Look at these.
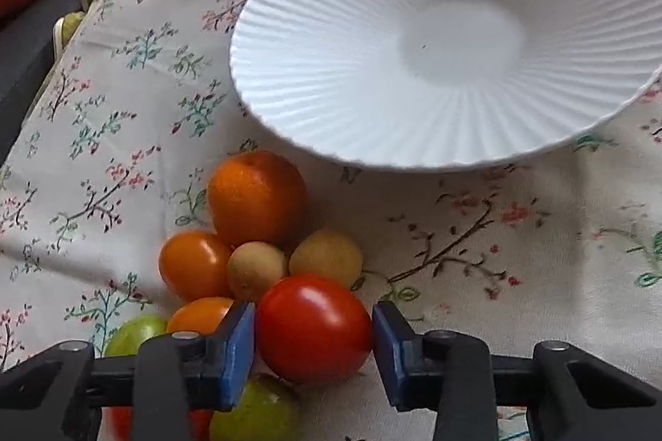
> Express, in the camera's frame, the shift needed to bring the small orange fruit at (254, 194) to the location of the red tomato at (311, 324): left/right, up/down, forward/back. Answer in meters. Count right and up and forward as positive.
[+0.022, -0.041, -0.039]
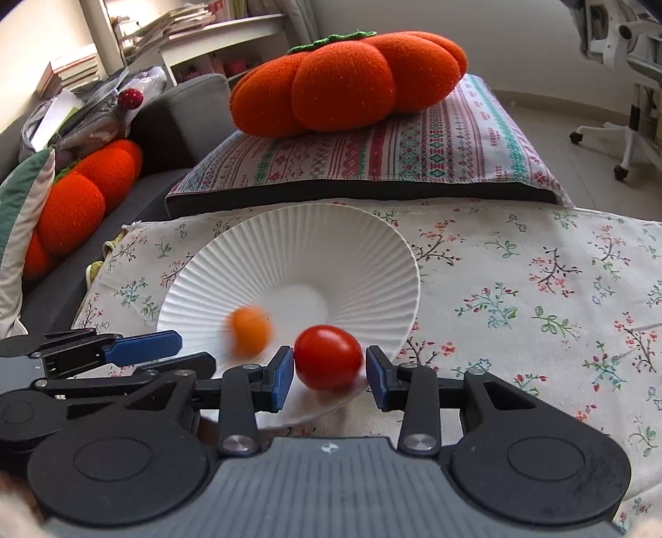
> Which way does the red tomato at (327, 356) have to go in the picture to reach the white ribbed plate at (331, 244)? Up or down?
up
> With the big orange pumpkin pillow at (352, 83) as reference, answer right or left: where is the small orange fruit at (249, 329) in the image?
left
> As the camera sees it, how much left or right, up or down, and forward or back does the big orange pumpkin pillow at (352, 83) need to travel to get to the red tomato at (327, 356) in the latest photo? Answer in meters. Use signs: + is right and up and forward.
[-0.026, -0.245, -0.140]
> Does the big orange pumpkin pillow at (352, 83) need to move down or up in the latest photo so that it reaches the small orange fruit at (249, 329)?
down
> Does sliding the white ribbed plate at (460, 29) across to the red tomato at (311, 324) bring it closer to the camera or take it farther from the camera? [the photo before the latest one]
closer
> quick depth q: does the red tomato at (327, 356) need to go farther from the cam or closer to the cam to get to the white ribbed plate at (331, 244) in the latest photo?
farther
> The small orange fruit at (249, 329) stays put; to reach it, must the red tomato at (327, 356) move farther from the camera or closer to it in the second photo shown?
farther
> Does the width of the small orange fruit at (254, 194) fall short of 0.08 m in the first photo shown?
Yep
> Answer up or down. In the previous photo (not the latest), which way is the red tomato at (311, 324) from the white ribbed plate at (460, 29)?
down
